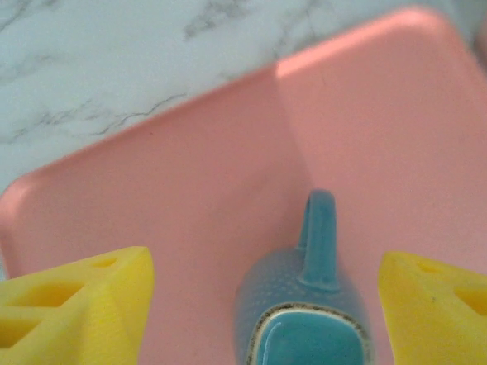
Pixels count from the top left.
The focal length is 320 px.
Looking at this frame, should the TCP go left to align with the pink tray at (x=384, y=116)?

No.

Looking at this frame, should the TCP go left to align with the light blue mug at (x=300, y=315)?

No.

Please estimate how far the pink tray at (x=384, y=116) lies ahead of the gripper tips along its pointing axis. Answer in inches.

6.7 inches.

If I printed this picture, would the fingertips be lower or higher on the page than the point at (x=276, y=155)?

Lower.

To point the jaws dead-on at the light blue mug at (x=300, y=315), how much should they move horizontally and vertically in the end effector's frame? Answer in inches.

Right 0.5 inches and down 1.7 inches.

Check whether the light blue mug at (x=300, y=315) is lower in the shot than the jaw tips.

Yes.

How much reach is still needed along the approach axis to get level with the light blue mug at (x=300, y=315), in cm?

1.5 centimetres.

